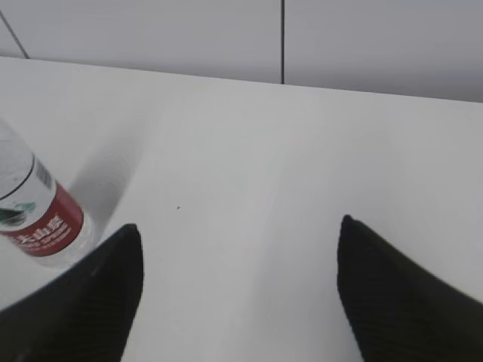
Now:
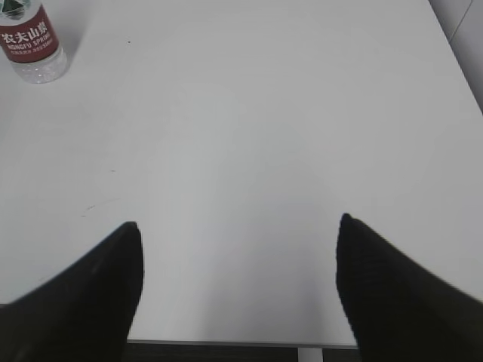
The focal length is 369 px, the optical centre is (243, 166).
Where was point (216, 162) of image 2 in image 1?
out of view
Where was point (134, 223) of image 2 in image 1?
on the gripper
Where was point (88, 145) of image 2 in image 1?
out of view
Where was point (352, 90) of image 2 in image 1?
out of view
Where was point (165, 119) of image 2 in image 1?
out of view
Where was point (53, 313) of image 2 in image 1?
on the gripper
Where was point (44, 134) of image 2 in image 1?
out of view
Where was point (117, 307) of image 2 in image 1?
on the gripper
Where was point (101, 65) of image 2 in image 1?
hidden
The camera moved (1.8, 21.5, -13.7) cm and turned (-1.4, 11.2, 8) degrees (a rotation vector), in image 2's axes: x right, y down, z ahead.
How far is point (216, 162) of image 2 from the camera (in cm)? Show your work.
Match in image 1: out of view, so can't triangulate
Depth: about 39.5 cm
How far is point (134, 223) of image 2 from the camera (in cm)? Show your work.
Match in image 1: it moves with the camera, so can't triangulate
Depth: about 35.4 cm
